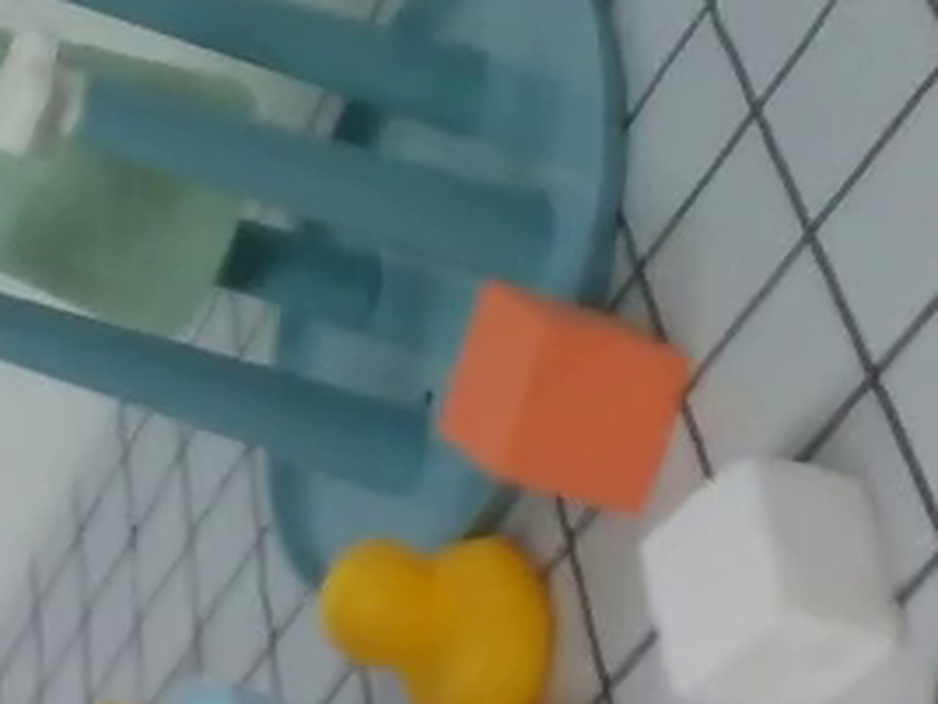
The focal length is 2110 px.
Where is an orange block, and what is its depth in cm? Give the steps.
Position in the image: (565, 404)
Endpoints: (458, 368), (669, 433)
Size in the image = √((669 - 458)² + (433 - 368)²) = 221 px
True size ≈ 4.1 cm
Depth = focal length · true size / size in the image = 2110 · 4.1 / 221 = 39.1 cm
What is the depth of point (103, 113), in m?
0.429
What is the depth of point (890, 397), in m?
0.347
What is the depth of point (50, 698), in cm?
69.1
